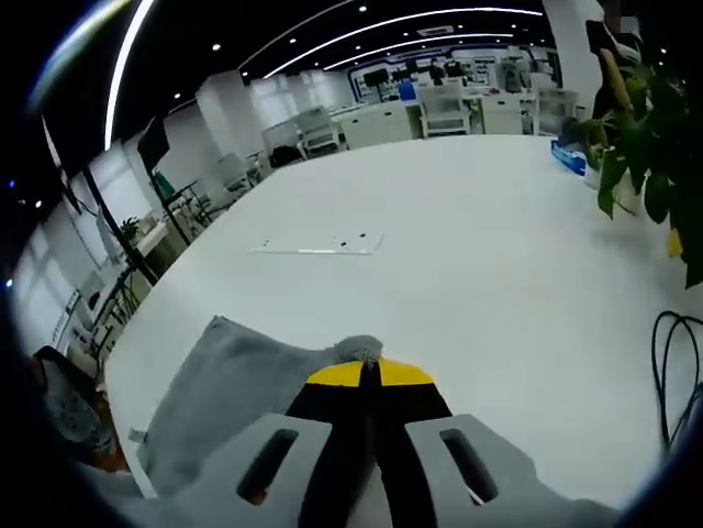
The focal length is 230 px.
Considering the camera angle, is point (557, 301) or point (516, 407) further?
point (557, 301)

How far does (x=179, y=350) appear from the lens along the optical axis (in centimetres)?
29.6

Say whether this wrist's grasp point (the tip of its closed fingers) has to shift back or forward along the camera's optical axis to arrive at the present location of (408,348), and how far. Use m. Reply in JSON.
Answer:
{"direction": "forward", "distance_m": 0.087}

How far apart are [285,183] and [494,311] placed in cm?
81.5

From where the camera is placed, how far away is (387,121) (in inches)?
84.59

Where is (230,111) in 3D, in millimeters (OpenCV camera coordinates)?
(-2408, -2637, 3100)

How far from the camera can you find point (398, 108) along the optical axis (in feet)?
6.616

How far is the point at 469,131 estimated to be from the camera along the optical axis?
1.858 m

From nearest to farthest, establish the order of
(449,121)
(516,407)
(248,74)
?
1. (516,407)
2. (449,121)
3. (248,74)

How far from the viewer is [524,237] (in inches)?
10.61

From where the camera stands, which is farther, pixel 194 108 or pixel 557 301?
pixel 194 108

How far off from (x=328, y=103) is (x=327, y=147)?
4508 millimetres

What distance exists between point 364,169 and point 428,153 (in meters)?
0.197

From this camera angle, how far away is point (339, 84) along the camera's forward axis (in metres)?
5.679

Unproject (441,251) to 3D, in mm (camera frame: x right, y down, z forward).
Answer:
(105, -8, 302)

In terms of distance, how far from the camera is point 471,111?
1.822 m

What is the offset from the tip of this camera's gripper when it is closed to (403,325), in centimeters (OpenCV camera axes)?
(3.1, 1.6, 10.9)

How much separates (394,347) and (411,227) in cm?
20.4

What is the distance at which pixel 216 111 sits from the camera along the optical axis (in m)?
2.972

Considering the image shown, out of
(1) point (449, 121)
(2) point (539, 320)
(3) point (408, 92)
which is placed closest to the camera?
(2) point (539, 320)

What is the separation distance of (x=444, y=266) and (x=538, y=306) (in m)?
0.129

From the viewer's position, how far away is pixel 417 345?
0.213 m

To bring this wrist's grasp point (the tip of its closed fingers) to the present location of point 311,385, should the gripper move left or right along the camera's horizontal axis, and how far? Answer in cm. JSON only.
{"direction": "left", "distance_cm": 3.2}

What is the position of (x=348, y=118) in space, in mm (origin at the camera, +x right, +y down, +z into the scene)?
(-160, -1543, 2260)

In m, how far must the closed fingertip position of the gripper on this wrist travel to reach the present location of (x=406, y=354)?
0.096

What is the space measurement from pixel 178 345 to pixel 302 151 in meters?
2.416

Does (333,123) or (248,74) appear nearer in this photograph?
(333,123)
